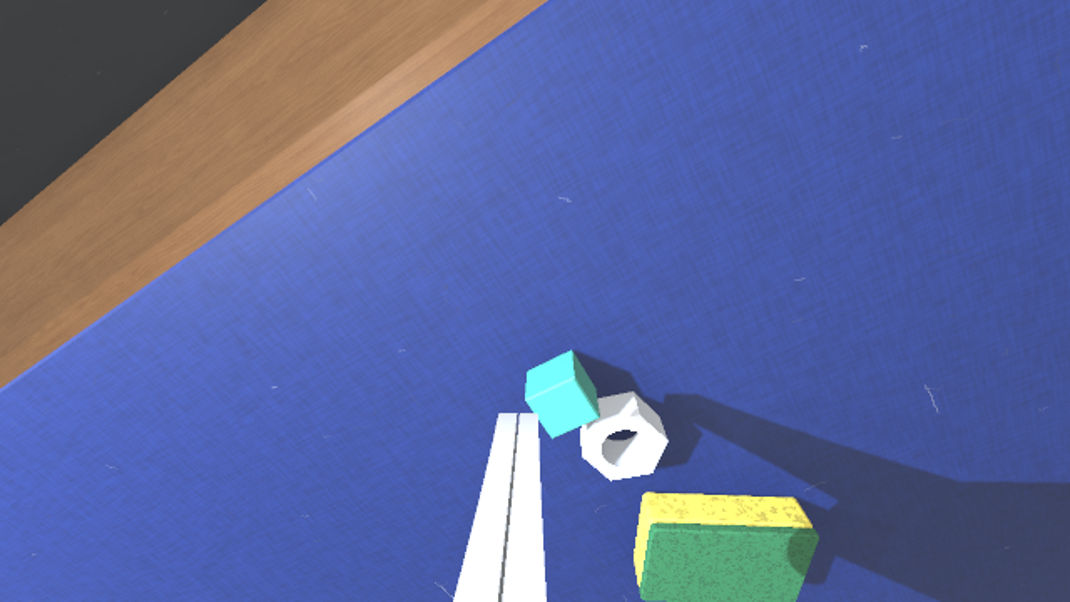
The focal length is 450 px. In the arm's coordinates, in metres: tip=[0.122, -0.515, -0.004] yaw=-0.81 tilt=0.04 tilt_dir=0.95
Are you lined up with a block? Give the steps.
Block: at (562, 395)
Spot straight below the gripper: (526, 340)
Gap right in the image ≈ 0.018 m
Gap up in the image ≈ -0.014 m
Image right, in the arm's axes = (cos(yaw), sin(yaw)) = (cos(-0.81), sin(-0.81)) = (0.689, -0.724)
Image up, in the arm's axes = (-sin(yaw), cos(yaw)) = (0.724, 0.689)
Move = gap right × image right + gap up × image up = 0.018 × (0.689, -0.724) + (-0.014) × (0.724, 0.689) = (0.002, -0.023) m
Goal = tip + move = (0.122, -0.515) + (0.002, -0.023) = (0.124, -0.538) m
Length of the move = √(0.002² + (-0.023)²) = 0.023 m
Lined up (within 0.02 m)? 0.023 ≥ 0.02, so no
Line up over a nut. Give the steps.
Nut: at (626, 450)
Spot straight below the gripper: (526, 340)
Gap right in the image ≈ 0.055 m
Gap up in the image ≈ -0.063 m
Image right, in the arm's axes = (cos(yaw), sin(yaw)) = (cos(-0.81), sin(-0.81)) = (0.689, -0.724)
Image up, in the arm's axes = (-sin(yaw), cos(yaw)) = (0.724, 0.689)
Move = gap right × image right + gap up × image up = 0.055 × (0.689, -0.724) + (-0.063) × (0.724, 0.689) = (-0.008, -0.083) m
Goal = tip + move = (0.122, -0.515) + (-0.008, -0.083) = (0.114, -0.598) m
Length of the move = √((-0.008)² + (-0.083)²) = 0.083 m
Lined up before moving (within 0.02 m)? 0.083 ≥ 0.02, so no
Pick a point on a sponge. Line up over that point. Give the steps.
Sponge: at (723, 547)
Spot straight below the gripper: (526, 340)
Gap right in the image ≈ 0.107 m
Gap up in the image ≈ -0.112 m
Image right, in the arm's axes = (cos(yaw), sin(yaw)) = (cos(-0.81), sin(-0.81)) = (0.689, -0.724)
Image up, in the arm's axes = (-sin(yaw), cos(yaw)) = (0.724, 0.689)
Move = gap right × image right + gap up × image up = 0.107 × (0.689, -0.724) + (-0.112) × (0.724, 0.689) = (-0.007, -0.155) m
Goal = tip + move = (0.122, -0.515) + (-0.007, -0.155) = (0.115, -0.670) m
Length of the move = √((-0.007)² + (-0.155)²) = 0.155 m
Lined up before moving (within 0.02 m)? 0.155 ≥ 0.02, so no
